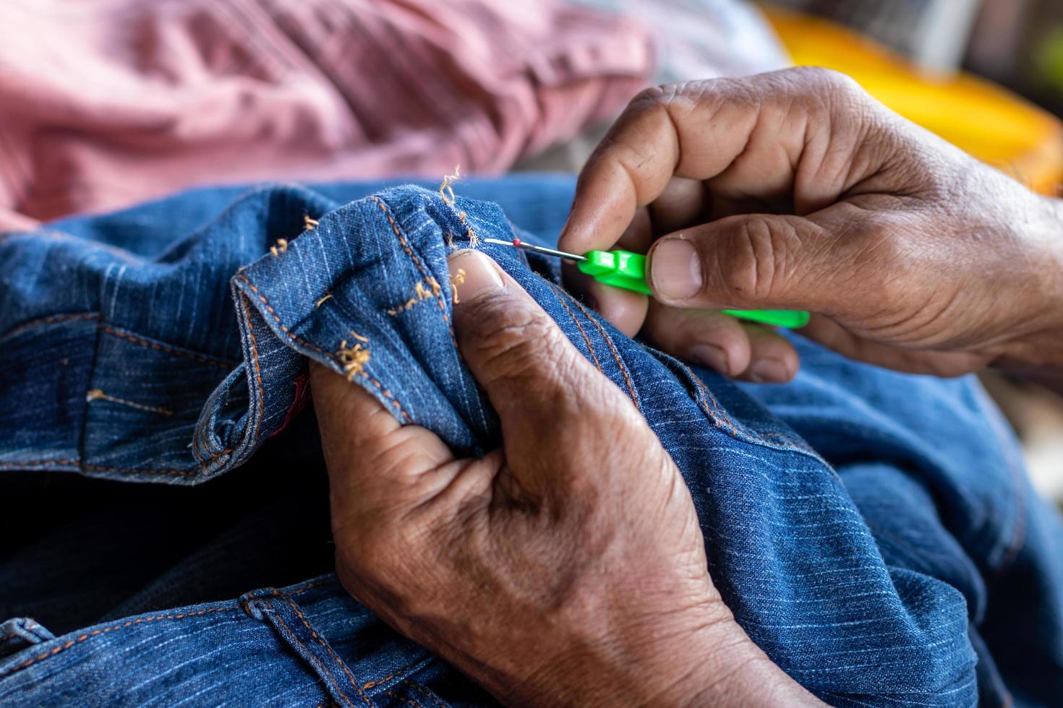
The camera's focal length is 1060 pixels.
**Question:** What's the camera depth reading for the seam ripper at pixel (637, 277) (cm)? A rough figure will do. Say it as you would aloud.
**Answer:** twenty-nine centimetres

**Question:** Distance between the seam ripper at pixel (637, 277) and point (513, 587) please
(Unit: cm) A rough figure will do. Say it as you would aloud.
**Answer:** eleven centimetres

**Question:** What's nearer the camera in this picture, point (513, 587) or point (212, 576)?
**Answer:** point (513, 587)

**Question:** What's the camera's distance to point (463, 435) (cm)? A rough figure will do. Say it as you would aloud.
**Answer:** twenty-three centimetres

**Question:** What's the spatial distance between point (463, 435) and point (212, 576) (cm)? A rough figure will do. Say it as you would aloud.
**Answer:** eight centimetres

**Question:** In this picture, how far from the camera is point (486, 372) (cm)? A rough figure will do. Say it as you would aloud.
**Answer:** twenty-two centimetres

